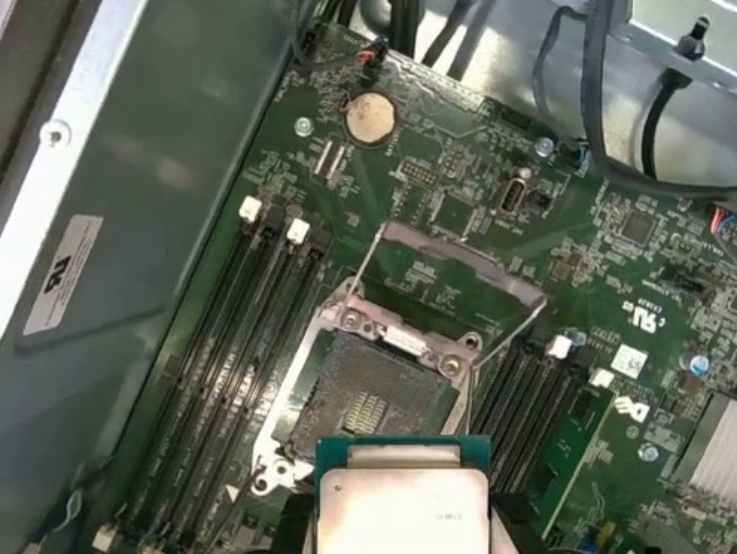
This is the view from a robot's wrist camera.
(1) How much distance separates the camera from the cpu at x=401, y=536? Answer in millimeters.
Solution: The cpu at x=401, y=536 sits about 147 mm away.
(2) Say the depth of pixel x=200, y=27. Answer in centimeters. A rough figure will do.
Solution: Around 15 cm.
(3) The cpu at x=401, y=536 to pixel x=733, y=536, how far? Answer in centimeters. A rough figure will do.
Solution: They're about 20 cm apart.
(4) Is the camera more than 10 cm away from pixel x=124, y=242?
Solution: yes
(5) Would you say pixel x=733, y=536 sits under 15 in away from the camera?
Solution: yes
